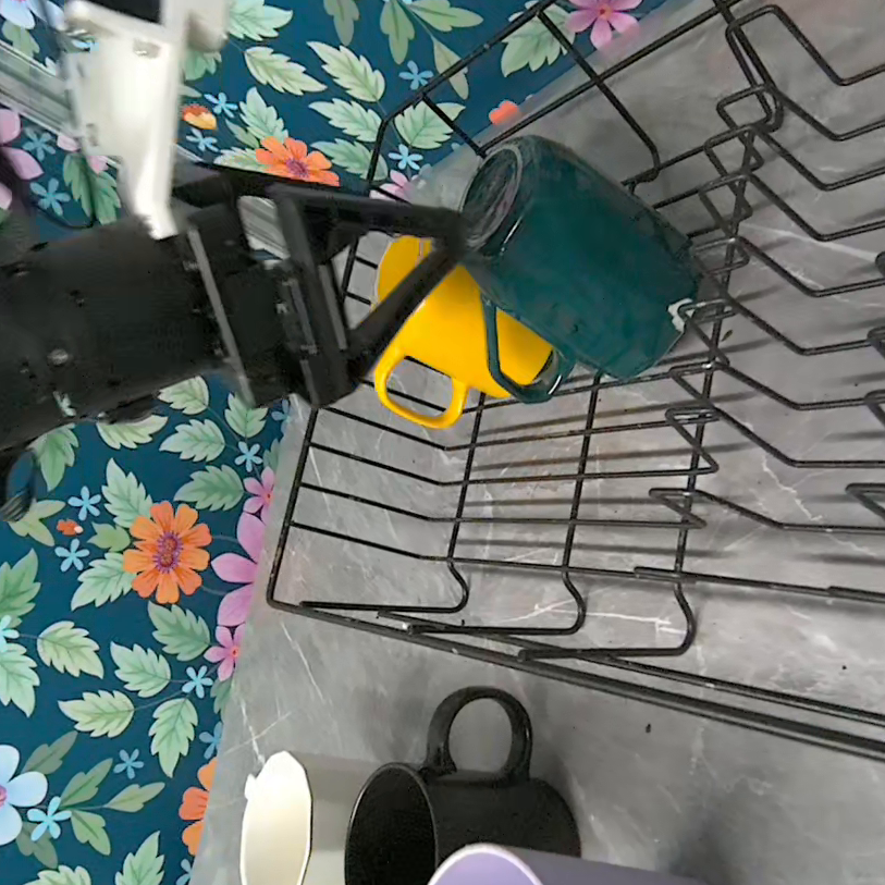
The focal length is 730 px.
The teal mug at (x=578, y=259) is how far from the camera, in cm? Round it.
34cm

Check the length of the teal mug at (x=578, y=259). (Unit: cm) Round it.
12cm

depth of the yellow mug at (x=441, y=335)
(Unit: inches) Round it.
17in

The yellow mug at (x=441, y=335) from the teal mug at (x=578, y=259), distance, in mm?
112mm

